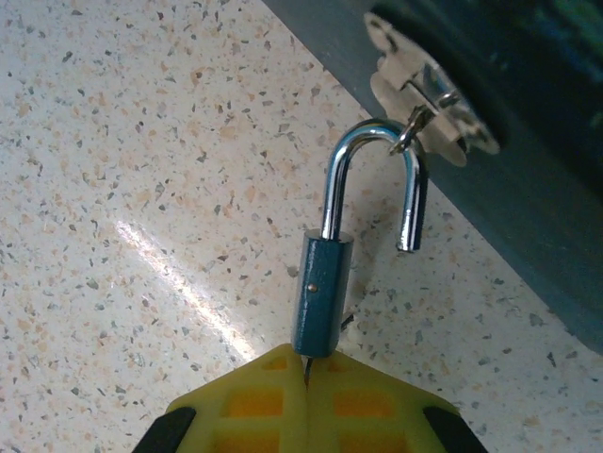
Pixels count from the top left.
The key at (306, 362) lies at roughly 0.082 meters from the camera.
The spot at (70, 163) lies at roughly 0.125 meters from the camera.
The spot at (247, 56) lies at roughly 0.113 meters from the camera.
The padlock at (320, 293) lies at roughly 0.074 meters from the camera.
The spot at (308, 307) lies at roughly 0.075 meters from the camera.
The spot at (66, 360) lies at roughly 0.130 meters from the camera.
